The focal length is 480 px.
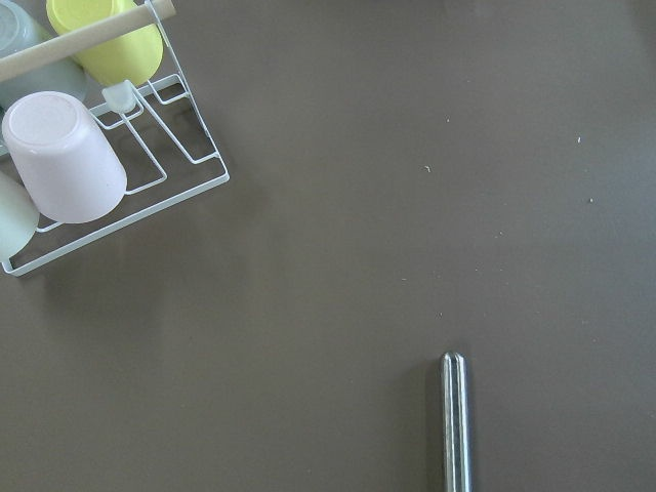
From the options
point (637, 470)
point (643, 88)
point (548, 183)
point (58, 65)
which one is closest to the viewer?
point (58, 65)

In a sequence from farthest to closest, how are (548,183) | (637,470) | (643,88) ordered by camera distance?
1. (643,88)
2. (548,183)
3. (637,470)

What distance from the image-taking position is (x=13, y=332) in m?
0.445

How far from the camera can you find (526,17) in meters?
0.568

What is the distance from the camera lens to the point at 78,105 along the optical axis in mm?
339

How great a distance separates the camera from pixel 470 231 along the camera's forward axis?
1.621ft

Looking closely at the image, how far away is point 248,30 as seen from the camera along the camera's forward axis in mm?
544

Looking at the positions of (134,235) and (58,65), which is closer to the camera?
(58,65)

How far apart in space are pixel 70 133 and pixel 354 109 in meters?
0.293

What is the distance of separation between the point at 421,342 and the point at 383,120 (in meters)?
0.241

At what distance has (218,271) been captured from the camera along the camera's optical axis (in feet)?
1.543

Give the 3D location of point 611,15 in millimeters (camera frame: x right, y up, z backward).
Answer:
(343, 283, -575)

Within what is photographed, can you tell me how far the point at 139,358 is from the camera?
445 mm

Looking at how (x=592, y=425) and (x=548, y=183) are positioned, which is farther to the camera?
(x=548, y=183)

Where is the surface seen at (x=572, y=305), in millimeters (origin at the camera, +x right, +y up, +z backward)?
(245, -57, -478)

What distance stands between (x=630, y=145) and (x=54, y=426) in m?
0.652

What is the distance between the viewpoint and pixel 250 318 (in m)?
0.459

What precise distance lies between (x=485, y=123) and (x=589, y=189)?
0.132 meters

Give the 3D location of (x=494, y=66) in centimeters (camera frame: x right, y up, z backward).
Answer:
(19.1, 21.0, -54.8)

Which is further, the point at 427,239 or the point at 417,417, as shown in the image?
the point at 427,239

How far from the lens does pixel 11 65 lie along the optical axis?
1.059ft

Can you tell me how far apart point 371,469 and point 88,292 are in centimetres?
31.3
